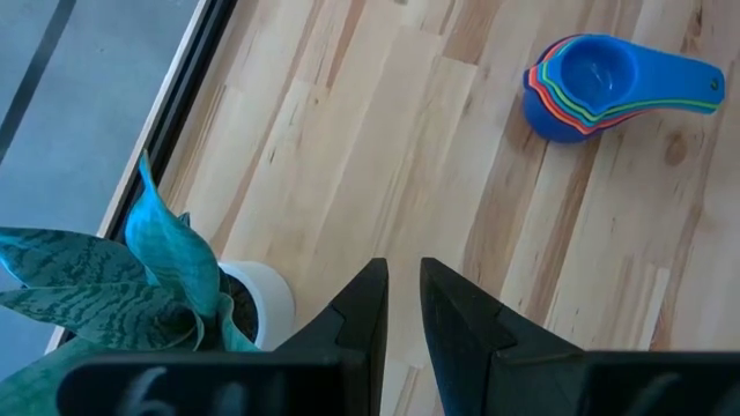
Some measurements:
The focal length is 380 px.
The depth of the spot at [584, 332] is 33.4 cm.
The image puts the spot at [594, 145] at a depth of 35.7 cm.
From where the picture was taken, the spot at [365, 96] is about 38.7 cm away.
